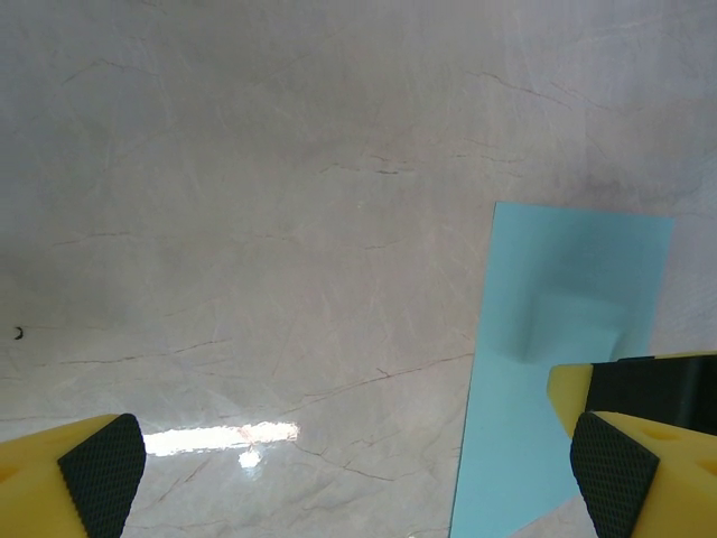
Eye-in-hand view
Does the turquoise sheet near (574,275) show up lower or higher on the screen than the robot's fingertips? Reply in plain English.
The turquoise sheet near (574,275) is higher in the photo.

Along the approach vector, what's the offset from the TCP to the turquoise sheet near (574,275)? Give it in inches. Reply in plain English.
Looking down the gripper's axis, the fingertips are behind the turquoise sheet near (574,275) by 6 in.

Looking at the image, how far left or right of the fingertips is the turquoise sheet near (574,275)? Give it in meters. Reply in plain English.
The arm's lateral step to align the jaws with the turquoise sheet near (574,275) is 0.12 m right.

